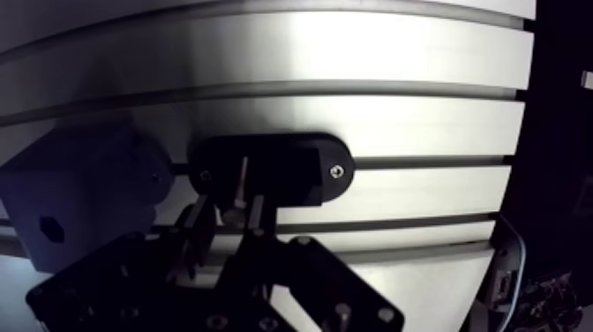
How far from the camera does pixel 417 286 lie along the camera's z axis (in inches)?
9.97

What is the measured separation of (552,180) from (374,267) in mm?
1633

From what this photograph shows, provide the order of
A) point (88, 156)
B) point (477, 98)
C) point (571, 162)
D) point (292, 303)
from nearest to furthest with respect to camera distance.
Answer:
1. point (88, 156)
2. point (477, 98)
3. point (292, 303)
4. point (571, 162)

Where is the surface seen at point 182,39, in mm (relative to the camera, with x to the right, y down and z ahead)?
(-64, -79, 178)

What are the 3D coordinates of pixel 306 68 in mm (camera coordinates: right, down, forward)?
(8, -61, 187)

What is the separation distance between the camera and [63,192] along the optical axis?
144mm

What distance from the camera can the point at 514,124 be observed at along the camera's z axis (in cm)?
20.1

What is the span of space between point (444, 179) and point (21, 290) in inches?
17.02

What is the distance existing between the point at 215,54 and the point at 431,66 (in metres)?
0.128

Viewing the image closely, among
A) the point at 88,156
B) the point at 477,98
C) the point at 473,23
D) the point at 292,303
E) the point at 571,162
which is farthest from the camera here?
the point at 571,162

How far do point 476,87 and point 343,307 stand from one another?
178 millimetres

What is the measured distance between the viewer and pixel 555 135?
1207mm

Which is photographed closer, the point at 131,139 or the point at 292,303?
the point at 131,139

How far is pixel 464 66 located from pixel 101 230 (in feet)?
0.763

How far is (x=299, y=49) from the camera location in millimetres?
182

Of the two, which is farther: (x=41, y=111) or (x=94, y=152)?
(x=41, y=111)

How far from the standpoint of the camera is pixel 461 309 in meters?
0.269

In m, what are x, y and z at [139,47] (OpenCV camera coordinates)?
(-0.092, -0.077, 0.178)

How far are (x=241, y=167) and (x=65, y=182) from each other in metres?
0.100

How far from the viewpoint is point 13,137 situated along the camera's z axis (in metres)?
0.202

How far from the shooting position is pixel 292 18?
17.4 centimetres

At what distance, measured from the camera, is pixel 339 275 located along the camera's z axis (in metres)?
0.110

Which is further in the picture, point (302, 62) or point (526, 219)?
point (526, 219)
